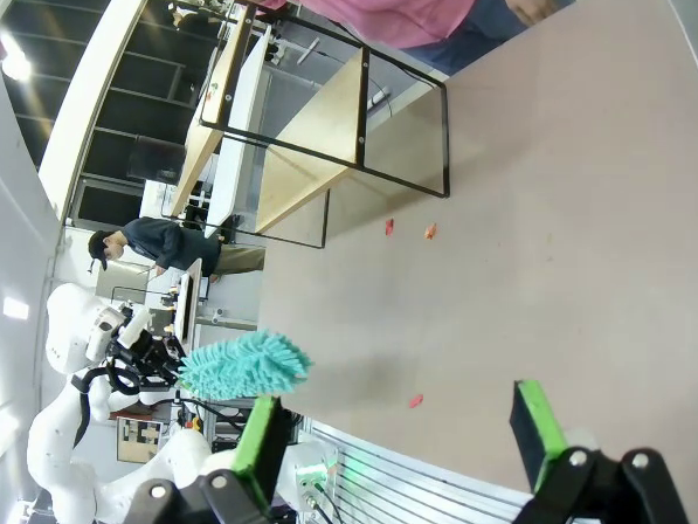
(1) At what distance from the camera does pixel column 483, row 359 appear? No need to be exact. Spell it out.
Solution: fifty centimetres
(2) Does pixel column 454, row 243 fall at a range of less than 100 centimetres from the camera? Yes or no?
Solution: yes
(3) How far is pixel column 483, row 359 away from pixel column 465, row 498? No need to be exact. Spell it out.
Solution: twenty-six centimetres
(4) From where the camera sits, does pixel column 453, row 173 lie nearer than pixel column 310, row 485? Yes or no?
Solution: yes
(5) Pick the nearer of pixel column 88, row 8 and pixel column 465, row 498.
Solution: pixel column 465, row 498
